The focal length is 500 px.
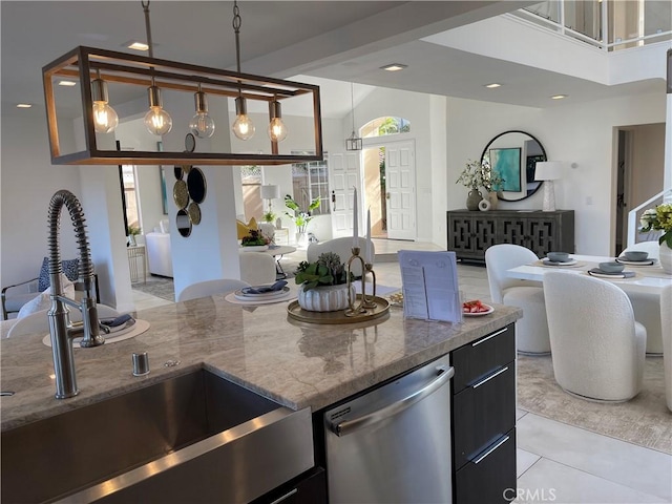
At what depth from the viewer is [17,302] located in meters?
5.34

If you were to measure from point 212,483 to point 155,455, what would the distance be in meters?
0.51

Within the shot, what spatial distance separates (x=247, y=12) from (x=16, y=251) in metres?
4.66

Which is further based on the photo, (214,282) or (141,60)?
(214,282)

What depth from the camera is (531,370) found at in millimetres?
3822

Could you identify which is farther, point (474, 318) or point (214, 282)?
point (214, 282)

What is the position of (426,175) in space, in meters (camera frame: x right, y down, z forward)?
(1.92, -1.61, 10.63)

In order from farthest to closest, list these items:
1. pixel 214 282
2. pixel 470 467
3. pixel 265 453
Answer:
1. pixel 214 282
2. pixel 470 467
3. pixel 265 453

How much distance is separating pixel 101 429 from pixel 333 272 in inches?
40.2

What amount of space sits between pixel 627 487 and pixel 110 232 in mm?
5762

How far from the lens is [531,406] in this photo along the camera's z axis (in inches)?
127

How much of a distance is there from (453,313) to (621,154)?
8.15 metres

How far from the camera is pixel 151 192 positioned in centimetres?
971

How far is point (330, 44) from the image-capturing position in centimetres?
339

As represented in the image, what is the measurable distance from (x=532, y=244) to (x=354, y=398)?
6.94 m

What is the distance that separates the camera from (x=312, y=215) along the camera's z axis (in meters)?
12.0

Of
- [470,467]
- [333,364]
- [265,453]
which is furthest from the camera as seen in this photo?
[470,467]

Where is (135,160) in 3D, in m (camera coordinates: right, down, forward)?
(-0.76, -0.35, 1.91)

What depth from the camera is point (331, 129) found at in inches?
476

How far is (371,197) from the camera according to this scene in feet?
43.5

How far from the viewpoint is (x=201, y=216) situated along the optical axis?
4.65m

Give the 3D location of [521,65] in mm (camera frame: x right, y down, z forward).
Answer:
(1732, -1742, 4695)

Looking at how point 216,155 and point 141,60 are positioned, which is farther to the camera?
point 216,155
